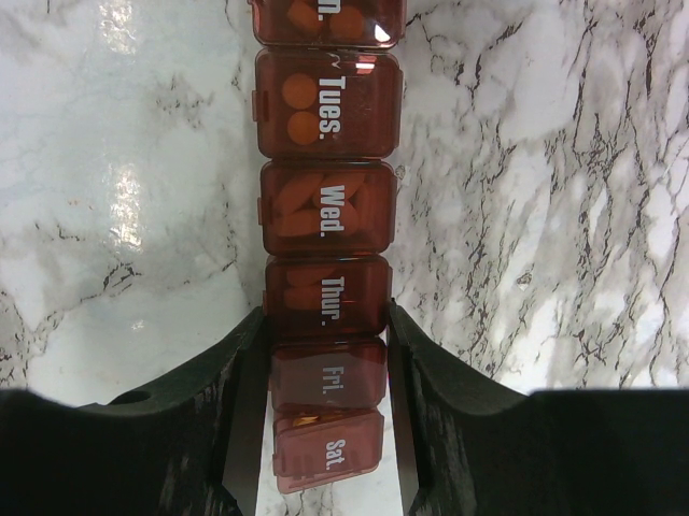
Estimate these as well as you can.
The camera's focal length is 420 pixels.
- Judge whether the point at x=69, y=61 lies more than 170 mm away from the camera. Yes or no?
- no
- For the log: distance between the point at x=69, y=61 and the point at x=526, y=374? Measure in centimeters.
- About 20.5 cm, straight-line.
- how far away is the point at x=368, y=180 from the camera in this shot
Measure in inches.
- Around 4.8 in.
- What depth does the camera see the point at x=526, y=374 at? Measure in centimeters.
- Maybe 18.8 cm.
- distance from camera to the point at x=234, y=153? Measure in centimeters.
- Roughly 13.5 cm.
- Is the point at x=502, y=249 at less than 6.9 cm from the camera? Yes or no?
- no
